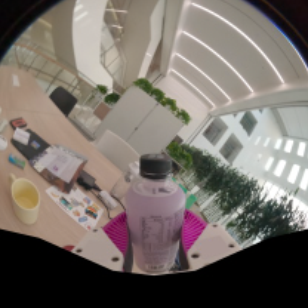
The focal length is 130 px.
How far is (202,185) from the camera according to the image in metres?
3.702

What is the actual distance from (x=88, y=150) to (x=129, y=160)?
0.351m

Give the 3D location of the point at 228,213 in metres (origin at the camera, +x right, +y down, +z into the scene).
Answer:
(1.674, 1.328, 2.301)

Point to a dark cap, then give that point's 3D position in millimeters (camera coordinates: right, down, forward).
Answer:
[156, 165], at (2, 8, 95)

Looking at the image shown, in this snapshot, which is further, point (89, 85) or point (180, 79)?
point (180, 79)

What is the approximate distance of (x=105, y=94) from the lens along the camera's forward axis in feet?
9.423

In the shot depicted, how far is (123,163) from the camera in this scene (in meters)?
1.029

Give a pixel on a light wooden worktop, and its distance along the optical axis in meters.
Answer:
(105,178), 0.697 meters

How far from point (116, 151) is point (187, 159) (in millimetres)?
2229

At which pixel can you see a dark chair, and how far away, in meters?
(63, 99), 1.174 meters

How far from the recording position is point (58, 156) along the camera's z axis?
0.469 meters

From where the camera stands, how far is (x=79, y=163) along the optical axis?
51.7cm

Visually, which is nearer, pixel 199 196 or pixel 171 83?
pixel 199 196

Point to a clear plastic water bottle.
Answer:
[154, 215]

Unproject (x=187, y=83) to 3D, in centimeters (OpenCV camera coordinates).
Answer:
(200.8, -428.9, 684.8)

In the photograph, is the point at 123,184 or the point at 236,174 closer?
the point at 123,184

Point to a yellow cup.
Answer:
[25,199]

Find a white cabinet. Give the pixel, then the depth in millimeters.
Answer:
[136,123], 2873 millimeters

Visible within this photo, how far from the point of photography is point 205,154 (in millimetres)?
4428

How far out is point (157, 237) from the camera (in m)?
0.091

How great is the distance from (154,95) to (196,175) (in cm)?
295.9

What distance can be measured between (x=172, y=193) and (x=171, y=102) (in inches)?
122.43

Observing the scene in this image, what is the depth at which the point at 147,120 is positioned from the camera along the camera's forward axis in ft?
9.414
